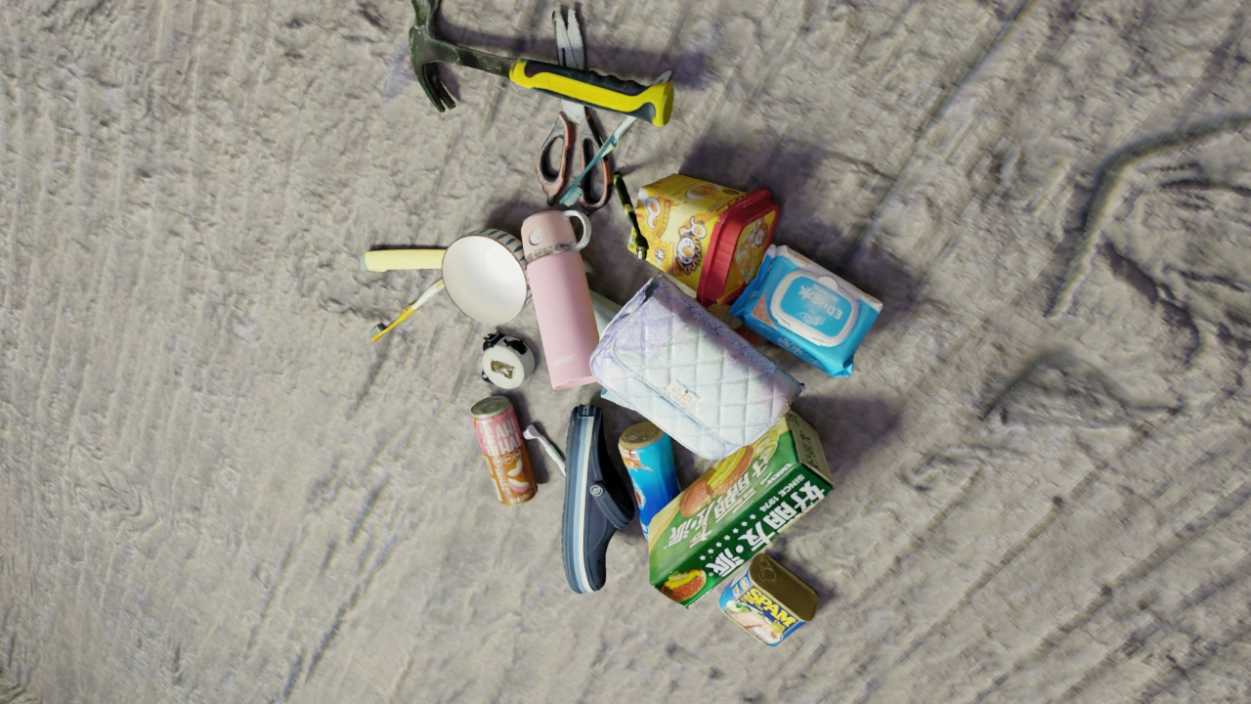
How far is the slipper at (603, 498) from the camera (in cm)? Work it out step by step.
Opposite edges: (597, 406), (587, 593)
Real size across the line of sight ≈ 24.2 cm
Size in the image = sqrt((597 - 587)^2 + (593 - 406)^2) = 187 px
Focal length ≈ 900 px
Distance from the camera = focal length * real size / size in the image = 900 * 24.2 / 187 = 116.5 cm
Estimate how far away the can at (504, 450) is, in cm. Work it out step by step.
Opposite edges: (487, 396), (521, 503)
Real size across the line of sight ≈ 15.2 cm
Size in the image = sqrt((521 - 487)^2 + (503 - 396)^2) = 112 px
Distance from the camera = focal length * real size / size in the image = 900 * 15.2 / 112 = 122.1 cm
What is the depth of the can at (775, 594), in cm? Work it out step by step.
Opposite edges: (738, 574), (802, 625)
Real size across the line of sight ≈ 10.6 cm
Size in the image = sqrt((802 - 738)^2 + (625 - 574)^2) = 82 px
Distance from the camera = focal length * real size / size in the image = 900 * 10.6 / 82 = 116.3 cm
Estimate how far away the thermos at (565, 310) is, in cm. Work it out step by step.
Opposite edges: (552, 209), (576, 387)
Real size across the line of sight ≈ 20.5 cm
Size in the image = sqrt((576 - 552)^2 + (387 - 209)^2) = 180 px
Distance from the camera = focal length * real size / size in the image = 900 * 20.5 / 180 = 102.5 cm
